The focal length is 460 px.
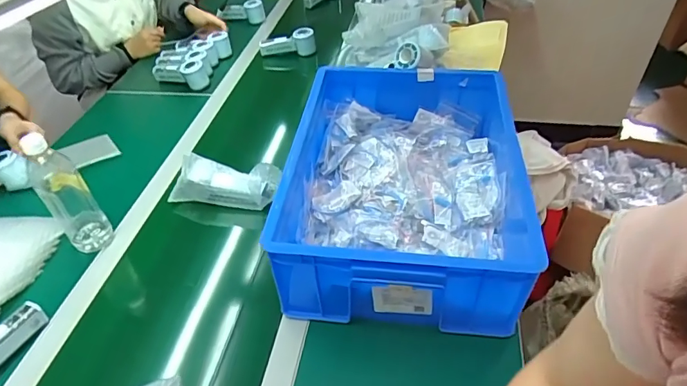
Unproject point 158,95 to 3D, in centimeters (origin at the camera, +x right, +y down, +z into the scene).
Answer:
(-47.3, -24.9, 117.3)

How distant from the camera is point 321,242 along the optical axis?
0.736 m

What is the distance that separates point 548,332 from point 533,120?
3.792 feet

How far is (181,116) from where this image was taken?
123.6 centimetres

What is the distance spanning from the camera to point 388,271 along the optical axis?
55.5 centimetres

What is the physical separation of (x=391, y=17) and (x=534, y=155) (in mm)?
450

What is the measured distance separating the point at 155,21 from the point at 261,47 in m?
0.398

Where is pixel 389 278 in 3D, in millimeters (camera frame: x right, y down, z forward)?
(56, 104, 561)

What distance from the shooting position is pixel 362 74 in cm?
87.3

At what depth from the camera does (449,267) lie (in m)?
0.541

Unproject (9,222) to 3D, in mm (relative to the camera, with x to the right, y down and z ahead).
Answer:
(-582, 51, 799)

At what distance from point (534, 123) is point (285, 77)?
1.094 meters

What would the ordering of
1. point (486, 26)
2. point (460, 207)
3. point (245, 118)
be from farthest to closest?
point (245, 118) → point (486, 26) → point (460, 207)

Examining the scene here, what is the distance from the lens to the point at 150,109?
3.992 feet

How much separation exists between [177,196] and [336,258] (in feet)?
1.425

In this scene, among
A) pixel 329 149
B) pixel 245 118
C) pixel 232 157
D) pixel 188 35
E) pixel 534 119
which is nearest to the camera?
pixel 329 149

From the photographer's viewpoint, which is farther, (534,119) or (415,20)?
(534,119)

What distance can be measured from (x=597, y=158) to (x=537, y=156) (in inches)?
19.80

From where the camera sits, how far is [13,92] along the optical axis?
1.078 meters

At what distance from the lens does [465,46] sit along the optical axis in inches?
45.23

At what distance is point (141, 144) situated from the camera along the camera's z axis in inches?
52.36

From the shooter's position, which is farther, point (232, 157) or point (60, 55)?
point (232, 157)

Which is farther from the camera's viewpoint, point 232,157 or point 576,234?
point 232,157
